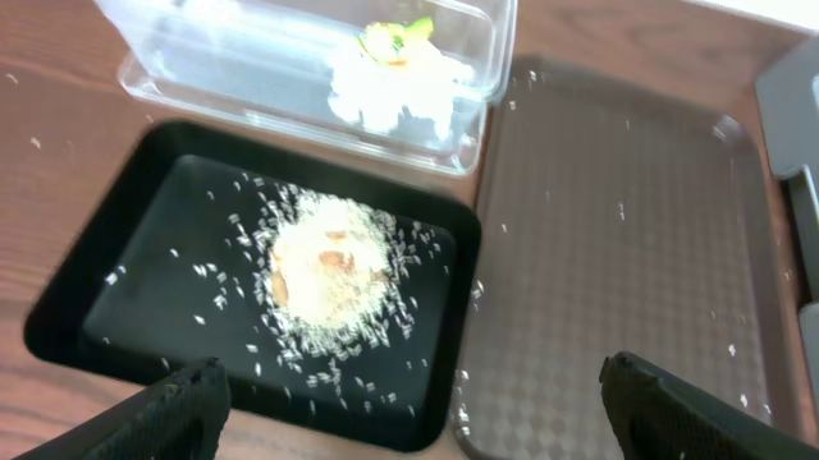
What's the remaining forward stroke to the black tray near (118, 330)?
0.158 meters
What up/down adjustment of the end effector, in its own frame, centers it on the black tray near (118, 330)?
0.118 meters down
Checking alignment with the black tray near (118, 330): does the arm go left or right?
left
